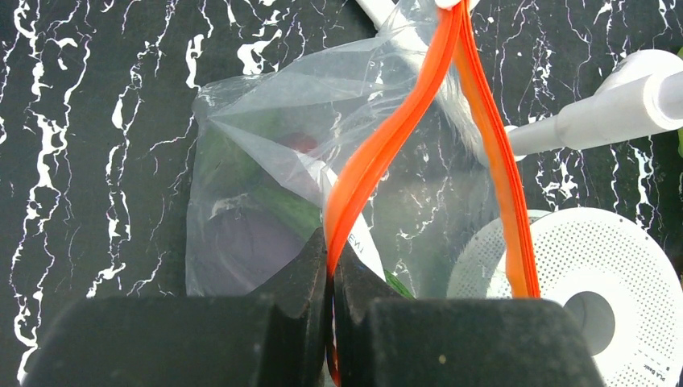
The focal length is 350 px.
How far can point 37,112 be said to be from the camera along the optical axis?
0.298 m

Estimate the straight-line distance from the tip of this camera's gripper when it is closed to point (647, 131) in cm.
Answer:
19.5

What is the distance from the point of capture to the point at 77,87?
30.4cm

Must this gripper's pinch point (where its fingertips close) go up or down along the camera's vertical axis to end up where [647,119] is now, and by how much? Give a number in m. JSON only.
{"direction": "up", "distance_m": 0.060}

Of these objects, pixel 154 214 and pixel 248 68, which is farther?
pixel 248 68

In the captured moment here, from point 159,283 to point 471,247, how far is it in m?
0.296

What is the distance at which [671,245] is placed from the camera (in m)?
0.389

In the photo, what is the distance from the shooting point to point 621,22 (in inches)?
15.80

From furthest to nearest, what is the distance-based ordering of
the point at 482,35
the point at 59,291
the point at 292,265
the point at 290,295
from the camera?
the point at 482,35 → the point at 59,291 → the point at 292,265 → the point at 290,295

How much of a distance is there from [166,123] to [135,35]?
0.086 metres

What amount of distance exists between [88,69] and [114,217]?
0.440 ft

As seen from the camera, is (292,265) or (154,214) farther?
(154,214)

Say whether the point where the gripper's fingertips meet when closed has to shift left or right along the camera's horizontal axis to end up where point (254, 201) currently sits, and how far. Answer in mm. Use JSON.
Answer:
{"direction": "left", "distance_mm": 61}

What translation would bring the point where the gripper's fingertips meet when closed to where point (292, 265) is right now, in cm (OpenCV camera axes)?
(-1.0, 0.2, -4.9)

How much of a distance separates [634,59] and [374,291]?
0.251m

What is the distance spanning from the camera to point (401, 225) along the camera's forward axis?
1.123 ft

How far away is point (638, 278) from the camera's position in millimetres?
303

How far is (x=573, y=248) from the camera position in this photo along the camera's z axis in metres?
0.295

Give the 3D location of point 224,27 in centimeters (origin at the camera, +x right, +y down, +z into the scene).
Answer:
(-10.5, -16.2, 32.9)

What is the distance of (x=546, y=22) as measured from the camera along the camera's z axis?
15.18 inches

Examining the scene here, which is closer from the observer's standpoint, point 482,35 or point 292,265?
point 292,265

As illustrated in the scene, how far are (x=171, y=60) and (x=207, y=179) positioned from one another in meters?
0.120

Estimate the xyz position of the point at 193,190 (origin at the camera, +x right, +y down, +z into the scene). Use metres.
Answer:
(-0.126, -0.006, 0.310)

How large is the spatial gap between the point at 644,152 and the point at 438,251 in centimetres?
27.6

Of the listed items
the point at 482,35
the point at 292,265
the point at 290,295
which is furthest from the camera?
the point at 482,35

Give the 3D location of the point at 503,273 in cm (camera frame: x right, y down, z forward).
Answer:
(13.7, 6.2, 28.2)

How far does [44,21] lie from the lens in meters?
0.304
